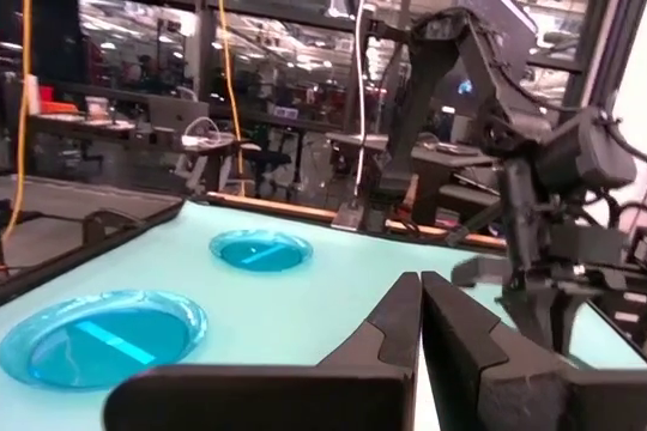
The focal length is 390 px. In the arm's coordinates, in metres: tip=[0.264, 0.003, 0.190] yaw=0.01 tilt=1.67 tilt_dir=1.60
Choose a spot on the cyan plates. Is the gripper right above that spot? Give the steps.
Cyan plates: pixel (102, 335)
Where the gripper would land: below the picture
Error right in the picture ≈ -0.245 m
Error up in the picture ≈ 0.227 m
Picture right, in the arm's axes = (cos(yaw), sin(yaw)) = (cos(0.01), sin(0.01)) = (1.000, 0.010)
Picture up, in the arm's axes = (-sin(yaw), cos(yaw)) = (-0.010, 1.000)
Move = error right · picture right + error up · picture up = -0.245 · (1.000, 0.010) + 0.227 · (-0.010, 1.000) = (-0.247, 0.225) m
New position = tip + move = (0.264, 0.003) + (-0.247, 0.225) = (0.017, 0.228) m
Distance to move = √((-0.247)² + 0.225²) = 0.334 m
Lined up (within 0.02 m)? 0.334 ≥ 0.02, so no
